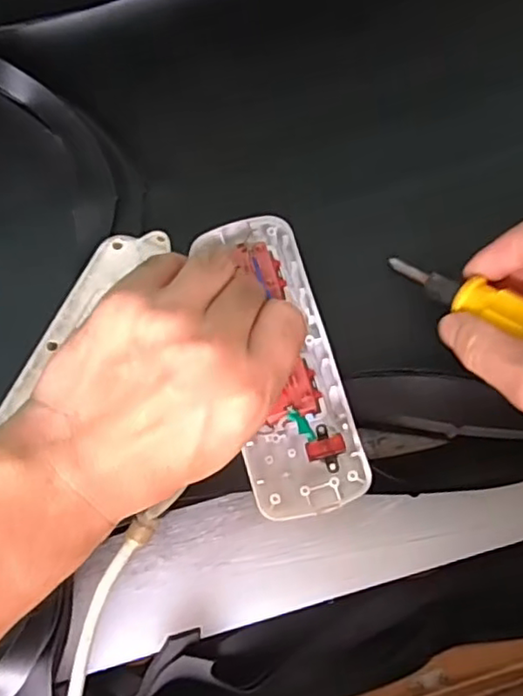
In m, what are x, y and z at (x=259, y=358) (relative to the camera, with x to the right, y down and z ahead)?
(-0.001, 0.004, 0.238)

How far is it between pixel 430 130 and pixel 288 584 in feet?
0.896

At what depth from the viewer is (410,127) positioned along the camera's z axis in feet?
1.241

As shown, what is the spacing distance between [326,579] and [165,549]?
89mm

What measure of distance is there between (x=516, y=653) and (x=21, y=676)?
0.875 ft

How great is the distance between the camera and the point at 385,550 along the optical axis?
1.087ft

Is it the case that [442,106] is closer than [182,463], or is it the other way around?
[182,463]

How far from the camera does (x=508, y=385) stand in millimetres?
273

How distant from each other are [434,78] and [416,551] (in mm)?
277

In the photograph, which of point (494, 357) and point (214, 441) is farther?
point (494, 357)

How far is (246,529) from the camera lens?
0.338m

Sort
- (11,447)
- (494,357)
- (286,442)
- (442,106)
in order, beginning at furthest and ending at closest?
(442,106) > (286,442) > (494,357) > (11,447)

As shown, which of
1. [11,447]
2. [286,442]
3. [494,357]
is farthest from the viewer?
[286,442]

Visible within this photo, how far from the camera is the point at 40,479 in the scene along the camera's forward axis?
0.218 m

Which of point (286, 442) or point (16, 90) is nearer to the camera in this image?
point (286, 442)

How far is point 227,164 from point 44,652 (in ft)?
0.932

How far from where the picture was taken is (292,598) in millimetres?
322

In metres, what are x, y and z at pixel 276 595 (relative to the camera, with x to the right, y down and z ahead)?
(0.008, 0.131, 0.322)

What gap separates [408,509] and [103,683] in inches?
7.42

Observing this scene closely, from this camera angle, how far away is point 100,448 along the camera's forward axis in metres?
0.225

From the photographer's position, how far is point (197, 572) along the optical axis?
0.330 meters

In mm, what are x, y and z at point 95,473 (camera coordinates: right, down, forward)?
(-60, 46, 224)

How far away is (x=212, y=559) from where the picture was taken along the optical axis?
1.092 ft
